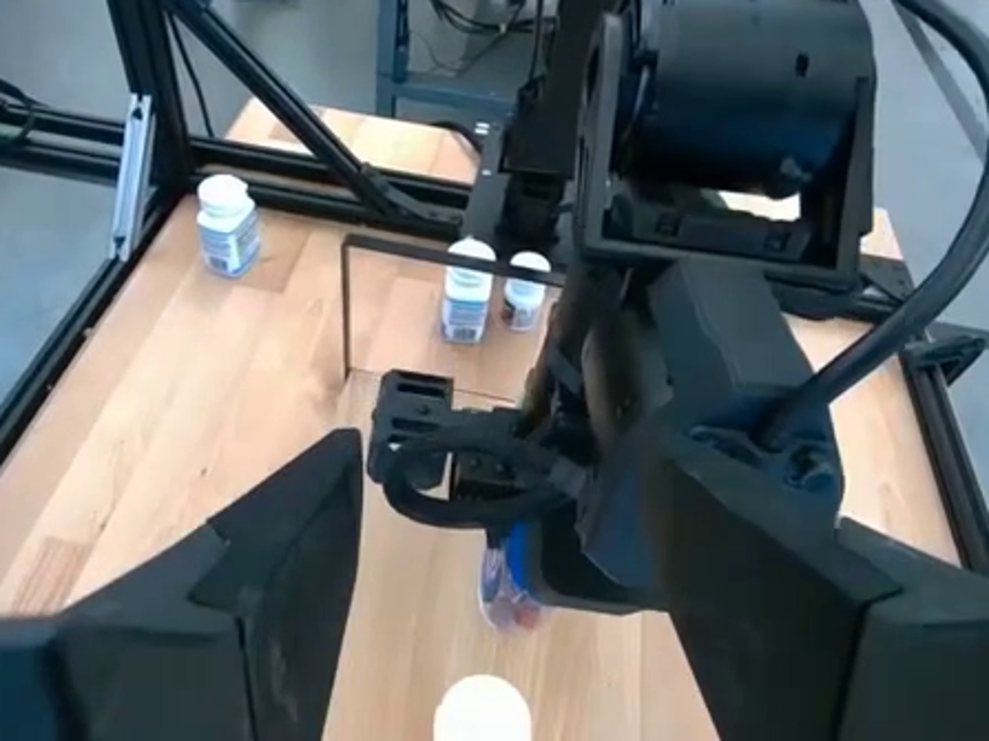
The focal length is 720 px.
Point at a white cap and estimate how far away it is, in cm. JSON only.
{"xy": [492, 706], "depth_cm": 34.5}
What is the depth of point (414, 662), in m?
0.421
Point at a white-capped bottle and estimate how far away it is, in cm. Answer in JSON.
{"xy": [231, 244], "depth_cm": 64.0}
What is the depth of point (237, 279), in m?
0.669
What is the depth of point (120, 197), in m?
0.662
